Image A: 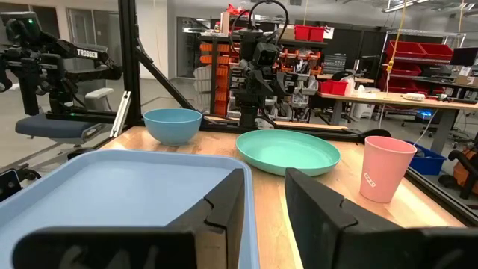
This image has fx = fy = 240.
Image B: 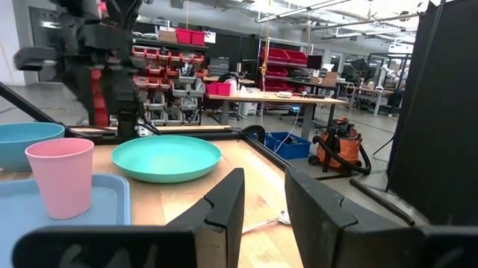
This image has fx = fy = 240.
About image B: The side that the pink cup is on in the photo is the left.
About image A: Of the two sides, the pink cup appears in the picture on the right.
